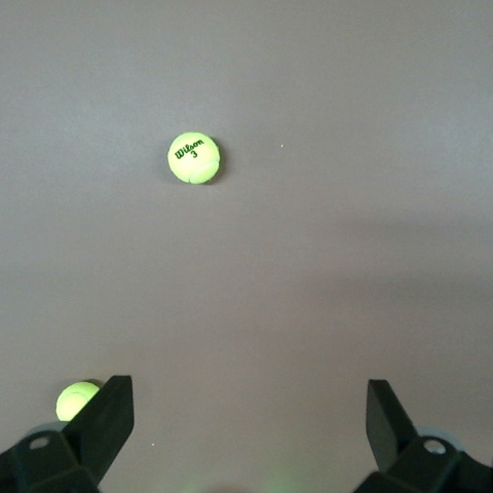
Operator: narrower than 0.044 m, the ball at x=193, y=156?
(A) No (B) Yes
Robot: (A) No
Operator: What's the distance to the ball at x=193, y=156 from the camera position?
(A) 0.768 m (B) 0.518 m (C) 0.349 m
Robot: (B) 0.518 m
